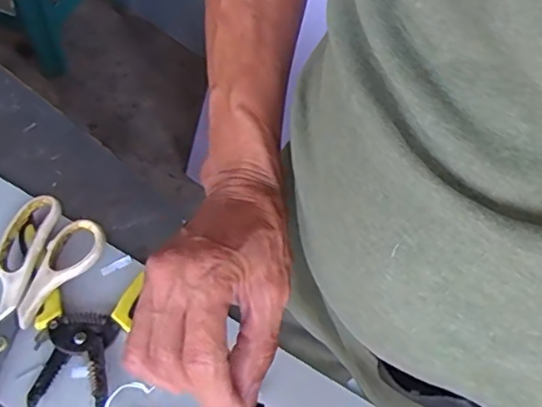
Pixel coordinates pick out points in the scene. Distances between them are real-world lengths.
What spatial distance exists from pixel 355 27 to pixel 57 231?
12.05 inches

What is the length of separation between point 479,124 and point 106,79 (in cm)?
153.2

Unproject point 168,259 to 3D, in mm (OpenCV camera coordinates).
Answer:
(-53, 29, 302)

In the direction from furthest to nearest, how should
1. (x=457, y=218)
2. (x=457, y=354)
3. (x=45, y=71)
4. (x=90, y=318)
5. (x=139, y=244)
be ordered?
(x=45, y=71) → (x=139, y=244) → (x=90, y=318) → (x=457, y=354) → (x=457, y=218)

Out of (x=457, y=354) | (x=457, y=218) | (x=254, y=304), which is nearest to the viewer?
(x=457, y=218)

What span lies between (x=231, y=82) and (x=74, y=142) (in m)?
0.252

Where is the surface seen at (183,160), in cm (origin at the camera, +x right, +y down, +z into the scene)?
(-22.2, -11.1, 146.8)

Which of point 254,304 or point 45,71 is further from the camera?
point 45,71

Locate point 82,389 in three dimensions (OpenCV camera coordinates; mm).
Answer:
(-133, 132, 417)

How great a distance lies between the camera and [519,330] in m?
0.241

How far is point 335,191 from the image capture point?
0.284 meters

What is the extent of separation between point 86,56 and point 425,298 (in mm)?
1657

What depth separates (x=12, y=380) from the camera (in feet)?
1.377

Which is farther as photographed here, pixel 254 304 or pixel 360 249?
pixel 254 304

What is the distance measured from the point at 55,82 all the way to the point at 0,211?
125.7cm

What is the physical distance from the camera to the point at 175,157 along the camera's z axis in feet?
4.820

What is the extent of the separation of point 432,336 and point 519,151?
91 millimetres

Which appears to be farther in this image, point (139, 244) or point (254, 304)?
point (139, 244)

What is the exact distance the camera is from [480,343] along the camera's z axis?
0.249 meters

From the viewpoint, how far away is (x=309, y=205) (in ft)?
0.999

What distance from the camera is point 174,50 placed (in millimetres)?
1700

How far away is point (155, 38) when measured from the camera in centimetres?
177.8

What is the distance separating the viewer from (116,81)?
1.625m
